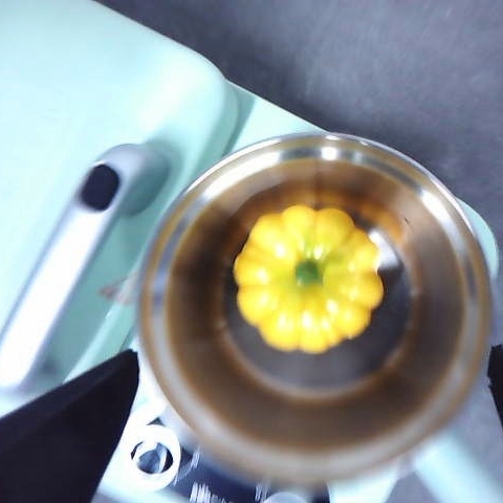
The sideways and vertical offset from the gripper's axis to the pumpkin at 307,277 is 0.4 centimetres left and 2.5 centimetres down.
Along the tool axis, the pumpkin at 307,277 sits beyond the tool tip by 10.9 centimetres.
